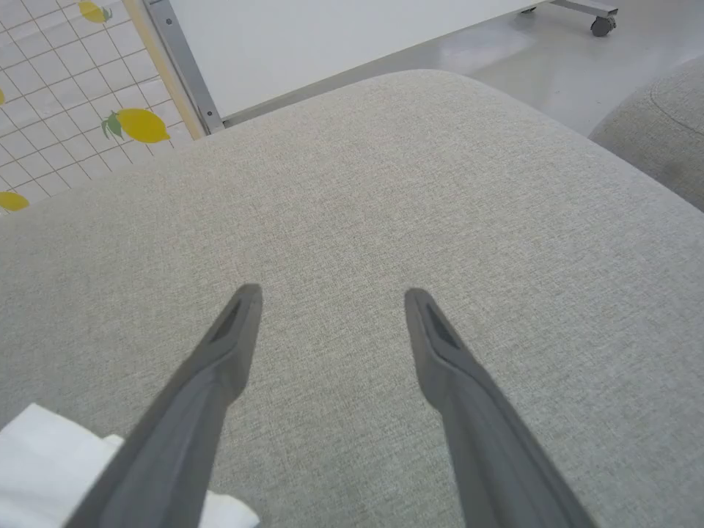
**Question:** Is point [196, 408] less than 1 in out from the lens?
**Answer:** no

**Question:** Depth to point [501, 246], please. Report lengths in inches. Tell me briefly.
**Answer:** Estimated at 8 in.

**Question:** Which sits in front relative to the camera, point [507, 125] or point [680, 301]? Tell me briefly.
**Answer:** Point [680, 301] sits closer.

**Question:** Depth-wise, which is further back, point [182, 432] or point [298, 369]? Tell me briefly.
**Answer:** Point [298, 369], by depth.

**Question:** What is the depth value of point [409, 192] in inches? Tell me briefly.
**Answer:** Maybe 9 in.

